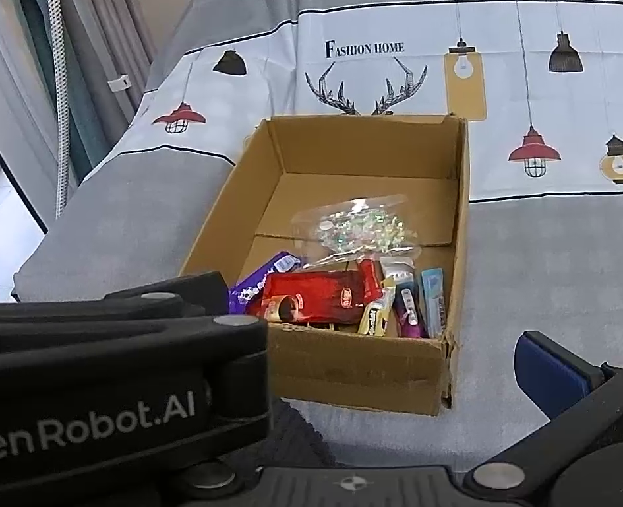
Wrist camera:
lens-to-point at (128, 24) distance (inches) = 42.9
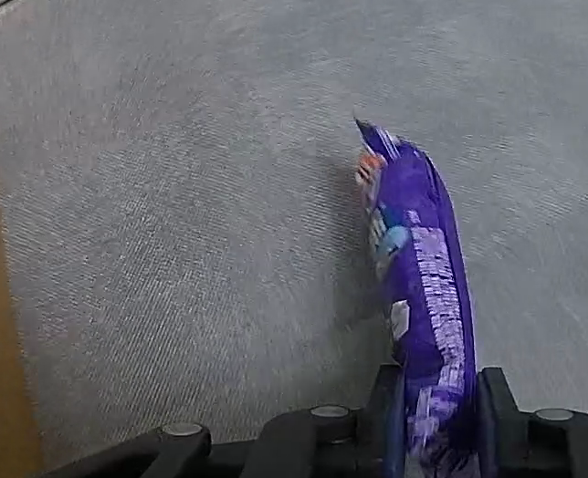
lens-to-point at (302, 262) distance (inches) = 8.4
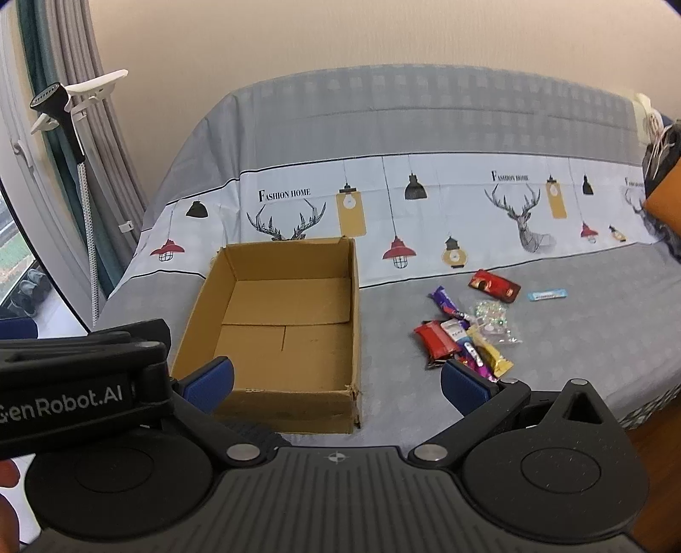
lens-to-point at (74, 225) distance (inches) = 32.1
